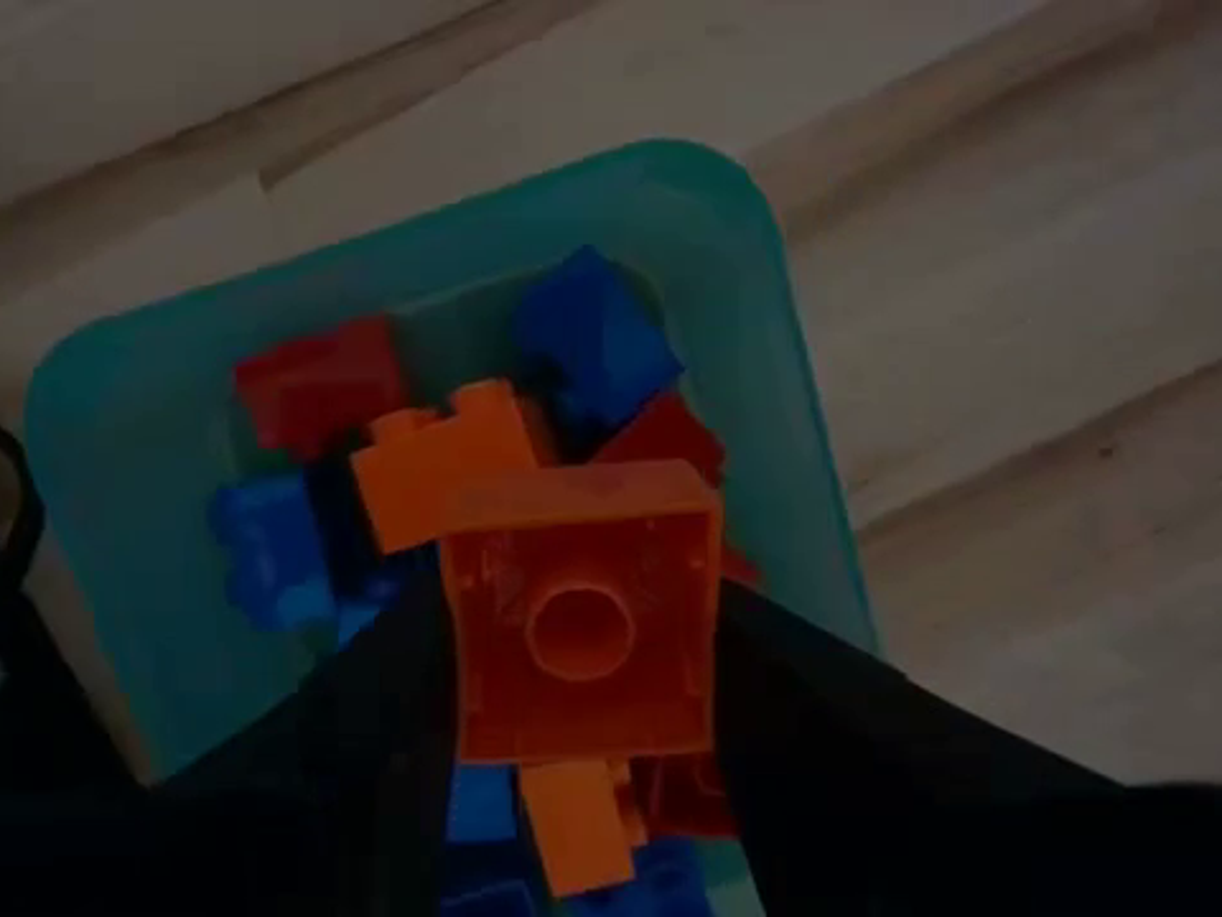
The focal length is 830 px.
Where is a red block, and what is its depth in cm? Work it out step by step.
Pixel: (324, 383)
Endpoints: (253, 421), (395, 358)
Size in the image = sqrt((395 - 253)**2 + (421 - 358)**2) = 155 px
Physical size ~ 3.2 cm
Depth = focal length * physical size / size in the image = 830 * 3.2 / 155 = 17.1 cm
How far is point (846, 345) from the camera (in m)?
0.197
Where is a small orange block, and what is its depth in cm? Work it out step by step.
Pixel: (566, 788)
Endpoints: (534, 835), (617, 813)
Size in the image = sqrt((617 - 534)**2 + (835 - 813)**2) = 86 px
Physical size ~ 1.9 cm
Depth = focal length * physical size / size in the image = 830 * 1.9 / 86 = 18.3 cm
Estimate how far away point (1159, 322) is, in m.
0.195
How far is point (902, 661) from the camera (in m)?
0.209
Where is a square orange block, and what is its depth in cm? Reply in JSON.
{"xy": [584, 546], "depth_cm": 9.0}
